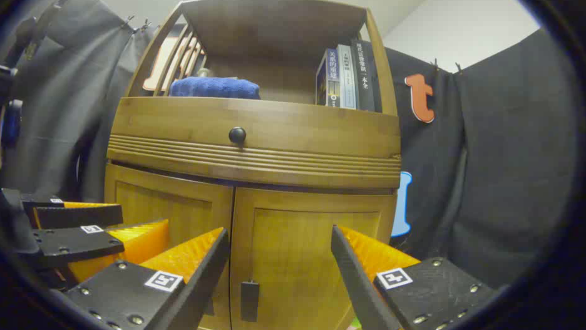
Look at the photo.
Query: Point <168, 139> — depth? Tell me briefly.
Result: Relative to the camera, point <168, 139> sits at a depth of 27.0 cm.
Query: Point <392, 161> — depth? Tell me briefly.
Result: Relative to the camera, point <392, 161> sits at a depth of 30.4 cm.
Query: Point <318, 233> — depth? Tell me briefly.
Result: Relative to the camera, point <318, 233> sits at a depth of 28.8 cm.
Query: Point <300, 120> — depth? Tell me briefly.
Result: Relative to the camera, point <300, 120> sits at a depth of 29.8 cm.
Query: Point <238, 4> — depth? Tell me briefly.
Result: Relative to the camera, point <238, 4> sits at a depth of 39.7 cm.
Query: Point <388, 232> — depth? Tell me briefly.
Result: Relative to the camera, point <388, 232> sits at a depth of 29.7 cm.
Query: Give me the range from the camera to point <275, 142>. Tell me briefly.
Result: The estimated depth of point <275, 142> from the camera is 28.8 cm.
